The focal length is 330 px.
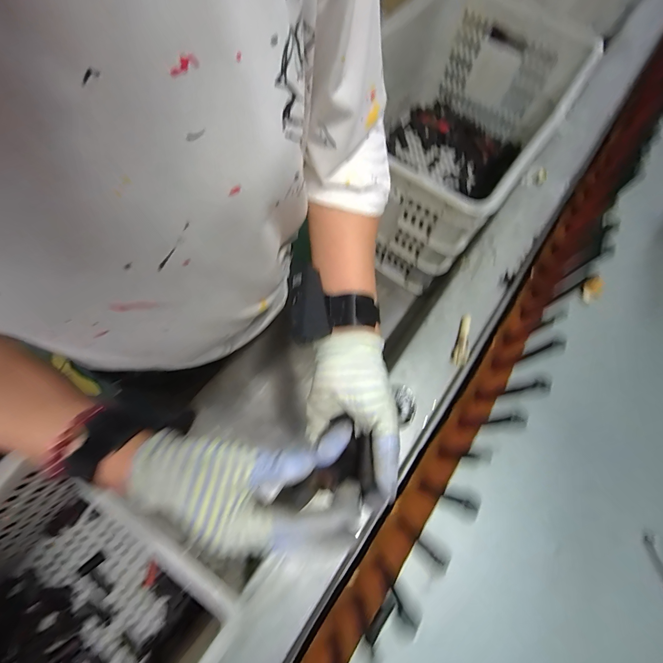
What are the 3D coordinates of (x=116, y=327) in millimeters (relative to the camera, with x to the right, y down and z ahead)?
(-151, -3, 231)

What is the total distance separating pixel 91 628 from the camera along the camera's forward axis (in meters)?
0.500

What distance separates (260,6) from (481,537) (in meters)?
0.700

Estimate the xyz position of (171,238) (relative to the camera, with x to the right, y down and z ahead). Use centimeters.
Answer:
(-9.8, -5.7, 20.2)

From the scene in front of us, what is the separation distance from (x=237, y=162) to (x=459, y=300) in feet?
1.536

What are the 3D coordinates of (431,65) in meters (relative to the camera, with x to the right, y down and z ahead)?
(0.255, -0.675, 0.835)

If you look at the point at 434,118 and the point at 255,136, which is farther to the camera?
the point at 434,118

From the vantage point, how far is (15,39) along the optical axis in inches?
4.67

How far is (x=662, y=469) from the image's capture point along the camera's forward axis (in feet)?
2.576

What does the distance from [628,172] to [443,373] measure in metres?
0.405

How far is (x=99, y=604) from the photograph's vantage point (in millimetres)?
511

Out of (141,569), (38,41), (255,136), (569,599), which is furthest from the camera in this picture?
(141,569)

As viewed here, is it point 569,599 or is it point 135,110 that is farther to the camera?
point 569,599

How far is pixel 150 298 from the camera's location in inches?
8.94

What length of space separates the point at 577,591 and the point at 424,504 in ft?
0.929

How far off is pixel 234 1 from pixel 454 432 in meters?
0.485

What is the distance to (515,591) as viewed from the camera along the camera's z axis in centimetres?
50.2

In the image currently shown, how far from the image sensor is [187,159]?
0.178m

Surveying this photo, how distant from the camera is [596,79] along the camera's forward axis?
0.871m

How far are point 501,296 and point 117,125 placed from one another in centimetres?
57.5

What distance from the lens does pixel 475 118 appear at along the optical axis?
0.841 metres

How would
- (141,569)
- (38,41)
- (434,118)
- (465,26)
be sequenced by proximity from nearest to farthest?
1. (38,41)
2. (141,569)
3. (465,26)
4. (434,118)
